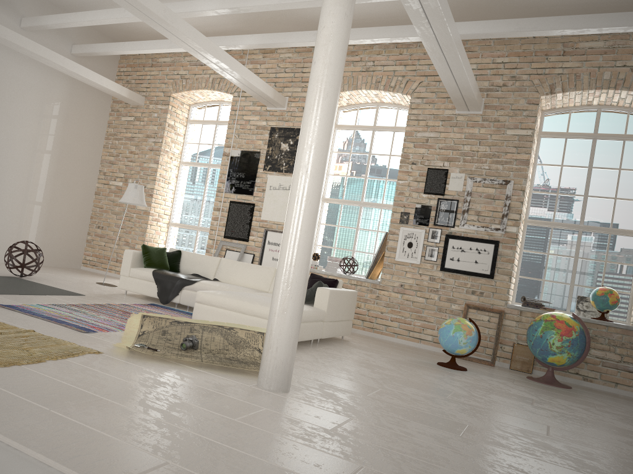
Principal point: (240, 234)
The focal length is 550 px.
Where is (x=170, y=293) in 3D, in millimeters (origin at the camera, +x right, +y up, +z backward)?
(-971, -821, -7622)

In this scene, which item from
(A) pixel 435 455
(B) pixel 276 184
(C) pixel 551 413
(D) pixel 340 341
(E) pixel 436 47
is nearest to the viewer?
(A) pixel 435 455

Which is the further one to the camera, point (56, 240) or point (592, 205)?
point (56, 240)

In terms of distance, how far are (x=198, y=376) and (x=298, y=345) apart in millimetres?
2409

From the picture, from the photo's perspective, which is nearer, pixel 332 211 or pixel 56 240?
pixel 332 211

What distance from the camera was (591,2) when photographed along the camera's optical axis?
22.8 feet

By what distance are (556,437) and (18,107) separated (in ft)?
30.2

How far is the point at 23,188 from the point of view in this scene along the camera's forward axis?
10.0 metres

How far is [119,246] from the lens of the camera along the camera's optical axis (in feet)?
36.1

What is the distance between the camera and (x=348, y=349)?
6544mm

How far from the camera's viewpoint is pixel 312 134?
12.9 ft

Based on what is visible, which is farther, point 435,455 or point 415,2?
point 415,2

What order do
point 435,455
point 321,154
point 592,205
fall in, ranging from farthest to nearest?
point 592,205 → point 321,154 → point 435,455

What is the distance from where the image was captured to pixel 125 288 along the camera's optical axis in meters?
8.08

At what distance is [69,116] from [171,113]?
1965 millimetres

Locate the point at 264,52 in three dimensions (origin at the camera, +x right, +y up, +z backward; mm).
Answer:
(423, 3241, -9830)

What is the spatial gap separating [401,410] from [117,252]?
26.1 feet

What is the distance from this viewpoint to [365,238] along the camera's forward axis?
30.3ft

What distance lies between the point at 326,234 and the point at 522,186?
3205 mm

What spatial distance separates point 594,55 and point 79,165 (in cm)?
881

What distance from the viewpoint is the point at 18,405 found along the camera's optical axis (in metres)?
2.72

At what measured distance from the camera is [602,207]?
25.0ft

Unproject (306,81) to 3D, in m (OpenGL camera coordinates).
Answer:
(1.13, 2.60, -9.35)
